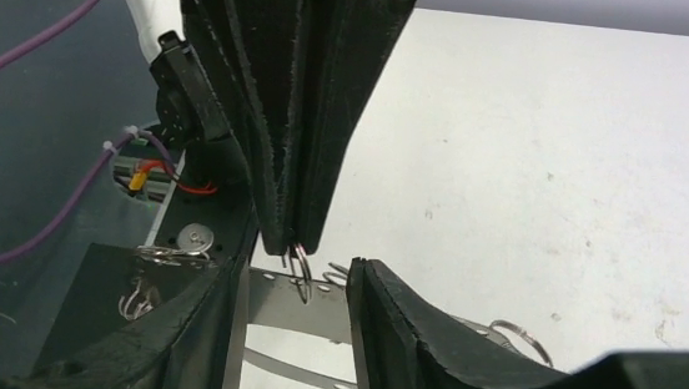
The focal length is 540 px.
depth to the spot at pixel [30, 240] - 43.5 centimetres
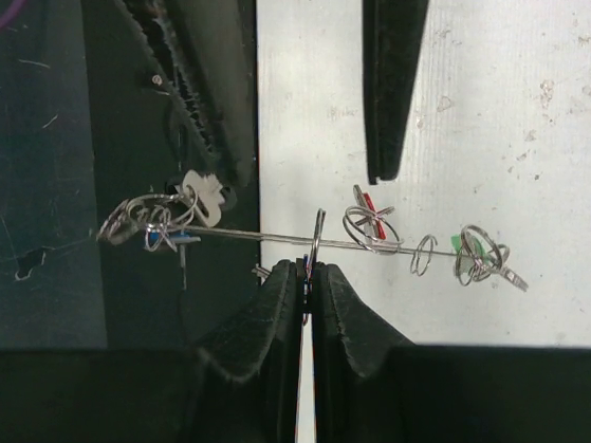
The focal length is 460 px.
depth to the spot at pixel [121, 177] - 37.5 centimetres
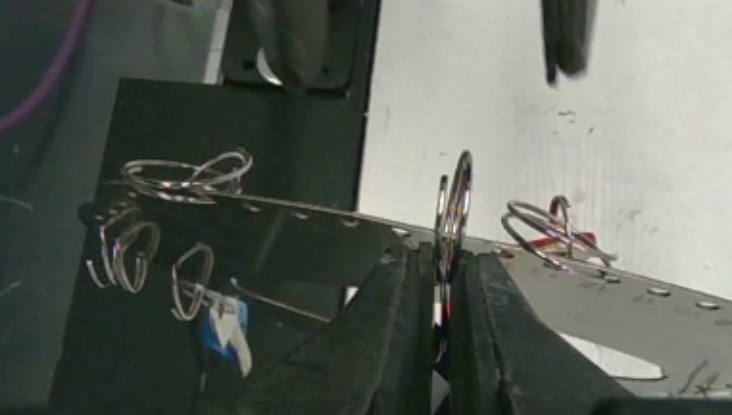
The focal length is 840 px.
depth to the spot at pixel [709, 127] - 44.4 centimetres
